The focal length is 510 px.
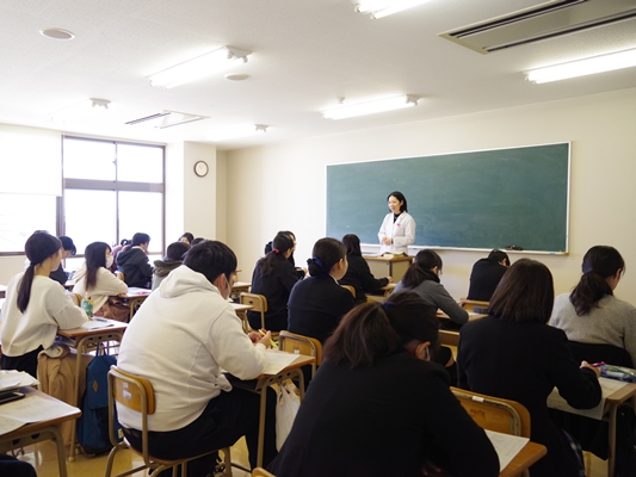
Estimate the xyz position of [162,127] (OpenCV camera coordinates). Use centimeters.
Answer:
(-233, -168, 759)

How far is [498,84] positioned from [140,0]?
3661 mm

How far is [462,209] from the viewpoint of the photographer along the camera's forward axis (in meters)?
6.83

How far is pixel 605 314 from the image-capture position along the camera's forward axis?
258 centimetres

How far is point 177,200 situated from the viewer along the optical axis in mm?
9204

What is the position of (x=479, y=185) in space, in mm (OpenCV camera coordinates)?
(2084, -688, 6671)

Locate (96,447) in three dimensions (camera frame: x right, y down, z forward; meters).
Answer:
(-1.33, 1.26, 3.02)

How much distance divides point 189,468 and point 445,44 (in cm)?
360

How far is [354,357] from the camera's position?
1.37 meters

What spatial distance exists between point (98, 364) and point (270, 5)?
2515mm

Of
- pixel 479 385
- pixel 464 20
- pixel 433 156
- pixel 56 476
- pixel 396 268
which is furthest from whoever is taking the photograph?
pixel 433 156

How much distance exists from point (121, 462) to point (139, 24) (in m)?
2.98

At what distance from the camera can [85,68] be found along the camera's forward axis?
473 centimetres

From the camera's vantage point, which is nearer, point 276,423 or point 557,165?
point 276,423

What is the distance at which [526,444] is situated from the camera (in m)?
1.58

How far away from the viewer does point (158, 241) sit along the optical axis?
949cm

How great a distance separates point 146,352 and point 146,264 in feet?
12.7

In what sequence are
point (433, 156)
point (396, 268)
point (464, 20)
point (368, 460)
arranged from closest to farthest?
point (368, 460) < point (464, 20) < point (396, 268) < point (433, 156)

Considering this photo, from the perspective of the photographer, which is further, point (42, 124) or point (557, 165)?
point (42, 124)

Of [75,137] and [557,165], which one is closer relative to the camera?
[557,165]

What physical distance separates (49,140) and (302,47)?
18.6 ft

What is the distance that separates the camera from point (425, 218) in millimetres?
7208

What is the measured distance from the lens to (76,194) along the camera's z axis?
8.48 m
